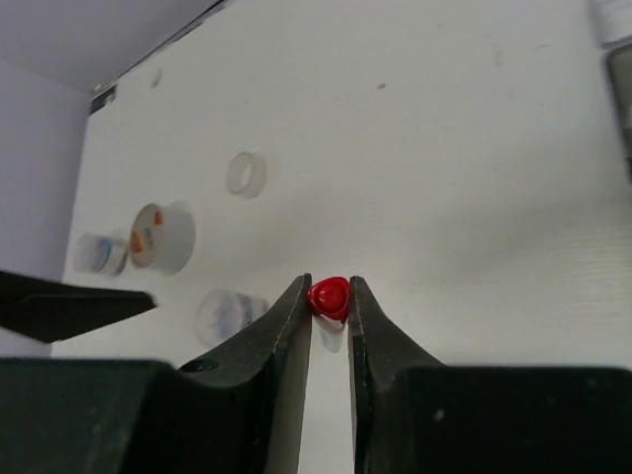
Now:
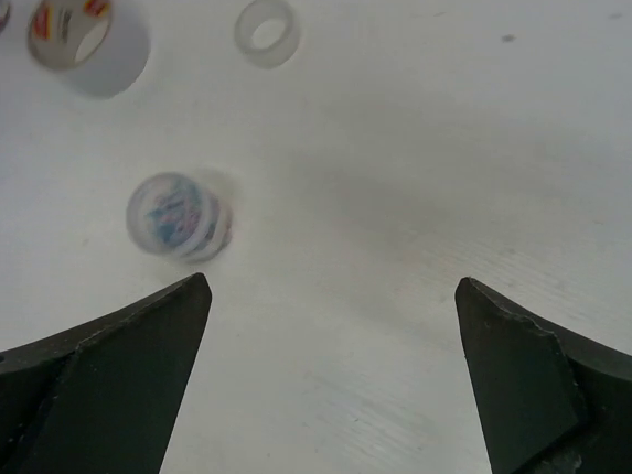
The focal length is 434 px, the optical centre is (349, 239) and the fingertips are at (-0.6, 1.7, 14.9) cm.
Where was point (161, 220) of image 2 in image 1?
[220, 326]
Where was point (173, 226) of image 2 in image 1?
[227, 326]
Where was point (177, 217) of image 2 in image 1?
[227, 320]
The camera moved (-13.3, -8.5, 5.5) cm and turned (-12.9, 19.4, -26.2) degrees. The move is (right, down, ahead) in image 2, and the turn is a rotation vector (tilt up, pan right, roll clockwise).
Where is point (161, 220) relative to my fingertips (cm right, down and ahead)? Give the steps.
Match in image 1: (220, 326)
Lens distortion: small
With the camera's turn undone = (220, 326) rotated by (12.9, -19.4, 26.2) degrees = (32, 121)
Disparity in x = 32 - 161 = -129 px
Pixels from centre = 32 - 349 = -317 px
Depth = (focal length * move right - pixels from centre * move ahead) / disparity = (434 * (-13.3) - (-317) * 5.5) / (-129) = (-5772.2 - (-1743.5)) / (-129) = -4028.7 / (-129) = 31.2 cm
Right of the camera: about -13.7 cm
Down from the camera: about -1.3 cm
From the fingertips = (right, down, depth) - fingertips = (-13.7, -1.3, 31.2) - (-0.6, 1.7, 14.9) = (-13.1, -3.0, 16.3) cm
Between the fingers? no
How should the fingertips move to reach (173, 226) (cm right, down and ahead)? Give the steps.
Match in image 1: (227, 326)
Lens distortion: small
With the camera's turn undone = (227, 326) rotated by (12.9, -19.4, 26.2) degrees = (41, 125)
Disparity in x = 41 - 173 = -132 px
Pixels from centre = 41 - 349 = -308 px
Depth = (focal length * move right - pixels from centre * move ahead) / disparity = (434 * (-13.3) - (-308) * 5.5) / (-132) = (-5772.2 - (-1694)) / (-132) = -4078.2 / (-132) = 30.9 cm
Right of the camera = (x - centre x) * depth / focal length = (173 - 349) * 30.9 / 434 = -12.5 cm
Down from the camera = (y - centre y) * depth / focal length = (226 - 239) * 30.9 / 434 = -0.9 cm
From the fingertips = (right, down, depth) - fingertips = (-12.5, -0.9, 30.9) - (-0.6, 1.7, 14.9) = (-11.9, -2.6, 16.0) cm
Between the fingers? no
